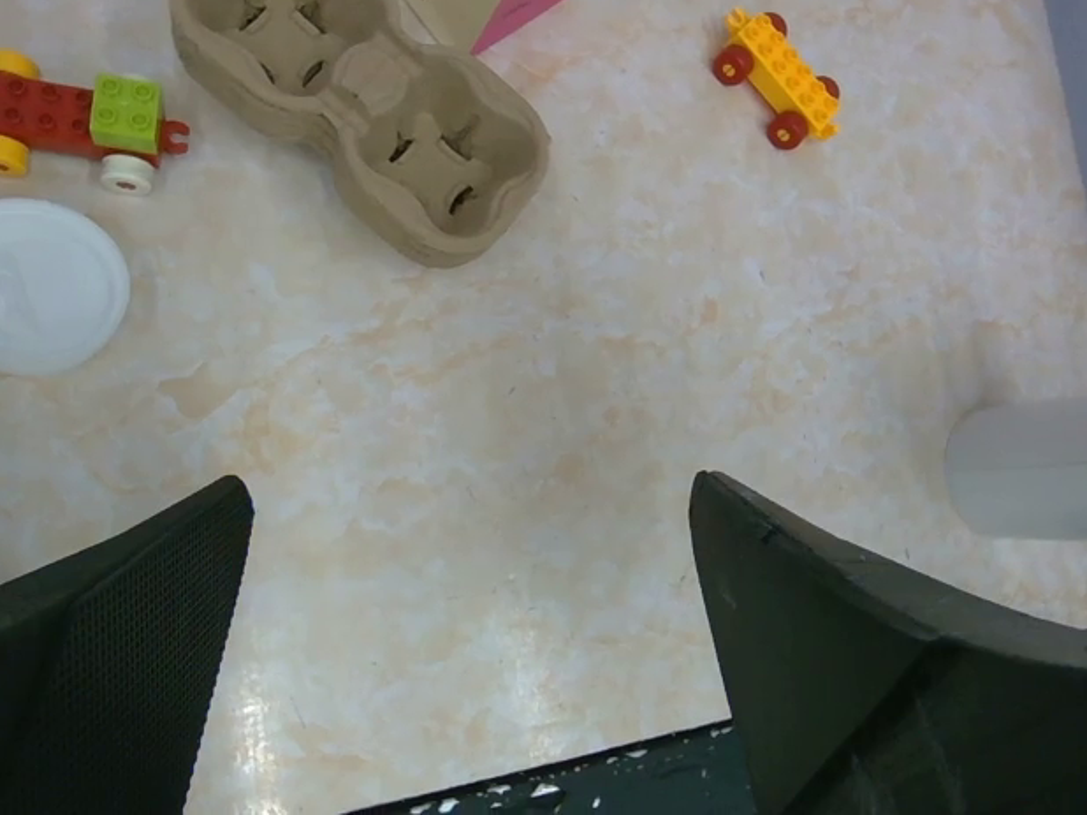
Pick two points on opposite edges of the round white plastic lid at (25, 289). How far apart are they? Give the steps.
Real size ~ 9.2 cm
Opposite edges: (25, 199), (25, 374)
Size in pixels = 374 - 199 = 175 px
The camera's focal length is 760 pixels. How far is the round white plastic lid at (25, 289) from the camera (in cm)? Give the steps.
Depth = focal length * real size / size in pixels = 760 * 9.2 / 175 = 40.0 cm
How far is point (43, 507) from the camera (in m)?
0.399
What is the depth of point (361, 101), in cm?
40.1
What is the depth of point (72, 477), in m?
0.406
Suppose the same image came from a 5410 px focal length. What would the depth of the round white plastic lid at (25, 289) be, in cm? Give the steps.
Depth = focal length * real size / size in pixels = 5410 * 9.2 / 175 = 284.4 cm
